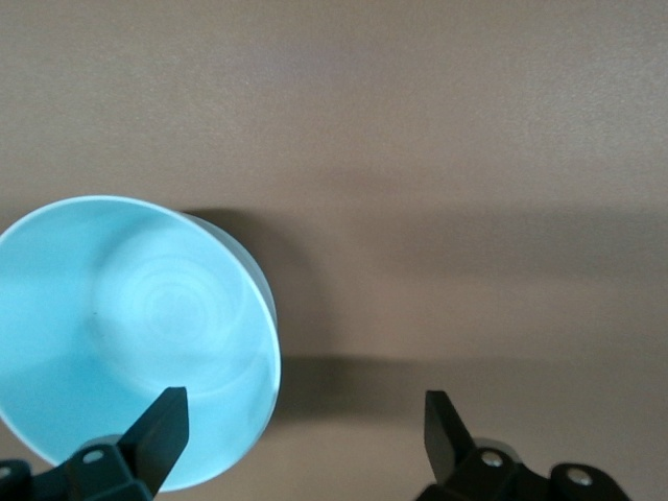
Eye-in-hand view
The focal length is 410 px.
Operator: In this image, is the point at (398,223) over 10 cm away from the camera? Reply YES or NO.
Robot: YES
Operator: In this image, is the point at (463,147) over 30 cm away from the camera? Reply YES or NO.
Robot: NO
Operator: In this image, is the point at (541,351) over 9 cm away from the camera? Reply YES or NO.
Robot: YES
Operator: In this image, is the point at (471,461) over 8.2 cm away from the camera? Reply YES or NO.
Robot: YES
